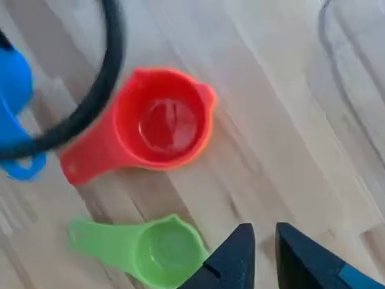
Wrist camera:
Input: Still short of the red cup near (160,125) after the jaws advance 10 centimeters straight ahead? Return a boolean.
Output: true
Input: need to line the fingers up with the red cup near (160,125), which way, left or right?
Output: left
